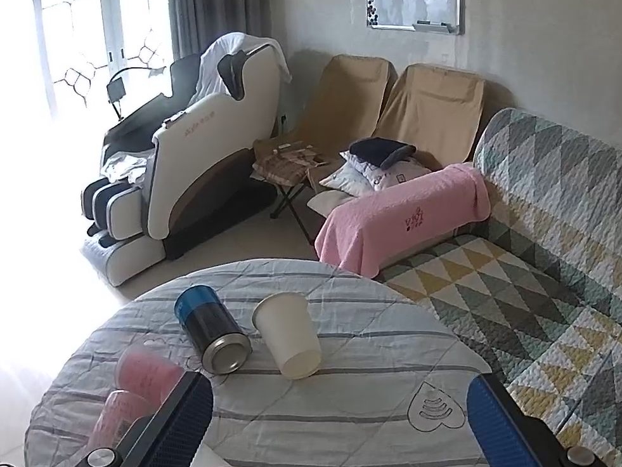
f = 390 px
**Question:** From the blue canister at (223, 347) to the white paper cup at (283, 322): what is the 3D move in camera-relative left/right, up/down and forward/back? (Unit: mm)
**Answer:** right 68; up 29; forward 18

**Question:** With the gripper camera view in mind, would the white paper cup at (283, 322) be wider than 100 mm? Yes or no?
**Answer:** No.

